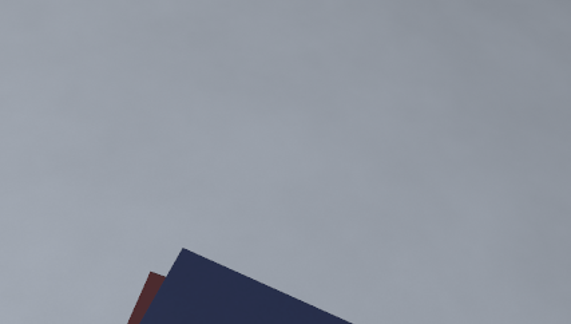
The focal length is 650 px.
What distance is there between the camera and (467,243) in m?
0.314

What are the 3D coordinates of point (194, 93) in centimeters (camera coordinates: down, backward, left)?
(-3.5, -33.7, 4.7)

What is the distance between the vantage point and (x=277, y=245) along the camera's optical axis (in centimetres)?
28.8

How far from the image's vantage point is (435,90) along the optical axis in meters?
0.380

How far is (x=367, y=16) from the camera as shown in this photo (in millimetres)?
411

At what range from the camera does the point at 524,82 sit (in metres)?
0.404

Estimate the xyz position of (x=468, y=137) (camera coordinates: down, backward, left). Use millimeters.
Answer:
(-13, -361, -100)

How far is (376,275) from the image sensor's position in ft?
0.952

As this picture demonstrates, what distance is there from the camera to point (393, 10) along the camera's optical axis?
42.2cm

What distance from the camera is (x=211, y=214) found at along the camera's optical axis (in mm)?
291

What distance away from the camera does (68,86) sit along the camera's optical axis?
32.0 centimetres

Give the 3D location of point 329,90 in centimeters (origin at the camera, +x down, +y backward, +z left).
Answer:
(-3.9, -36.1, -2.4)
